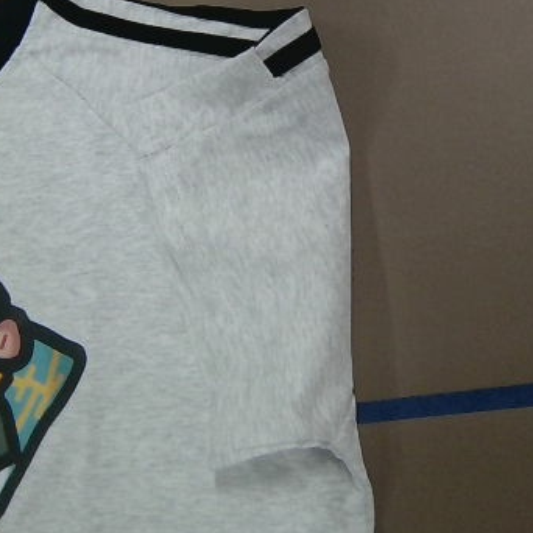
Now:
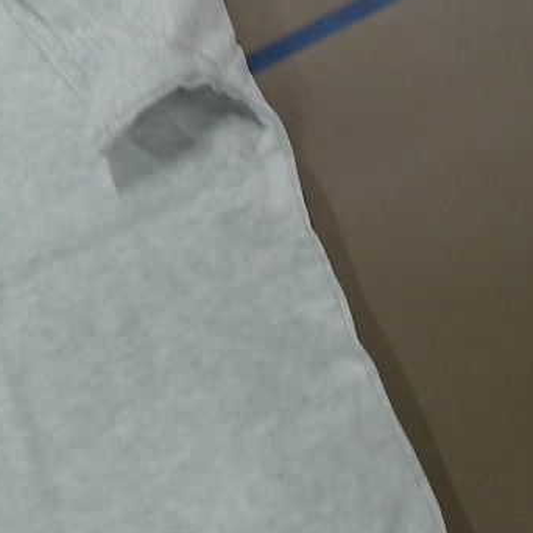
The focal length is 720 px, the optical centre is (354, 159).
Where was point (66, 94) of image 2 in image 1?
[194, 372]
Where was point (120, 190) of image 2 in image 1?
[218, 489]
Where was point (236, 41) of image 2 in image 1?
[352, 392]
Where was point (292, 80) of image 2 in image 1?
[392, 444]
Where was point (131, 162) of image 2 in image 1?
[234, 470]
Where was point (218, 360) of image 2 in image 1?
out of view
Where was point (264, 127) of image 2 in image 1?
[355, 487]
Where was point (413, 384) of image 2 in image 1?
out of view
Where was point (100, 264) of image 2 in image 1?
out of view
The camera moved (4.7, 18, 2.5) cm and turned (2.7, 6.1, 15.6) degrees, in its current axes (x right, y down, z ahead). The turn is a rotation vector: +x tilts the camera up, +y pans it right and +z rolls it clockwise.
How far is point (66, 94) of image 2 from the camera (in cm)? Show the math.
Same point in image 1: (194, 372)
Lens distortion: small
With the camera's turn undone = (194, 372) rotated by (-2.7, -6.1, -15.6) degrees = (180, 463)
Shift in y = 463 − 94 = 369 px
Pixels from centre = 463 − 159 = 304 px
Depth = (focal length × move down − pixels from centre × move ahead) ÷ shift = (720 × 18 − 304 × 2.5) ÷ 369 = (12960 − 760) ÷ 369 = 12200 ÷ 369 = 33.1 cm
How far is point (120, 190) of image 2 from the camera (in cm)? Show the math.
Same point in image 1: (218, 489)
Lens distortion: small
With the camera's turn undone = (218, 489) rotated by (-2.7, -6.1, -15.6) degrees = (237, 574)
Shift in y = 574 − 190 = 384 px
Pixels from centre = 574 − 159 = 415 px
Depth = (focal length × move down − pixels from centre × move ahead) ÷ shift = (720 × 18 − 415 × 2.5) ÷ 384 = (12960 − 1037.5) ÷ 384 = 11922.5 ÷ 384 = 31.0 cm
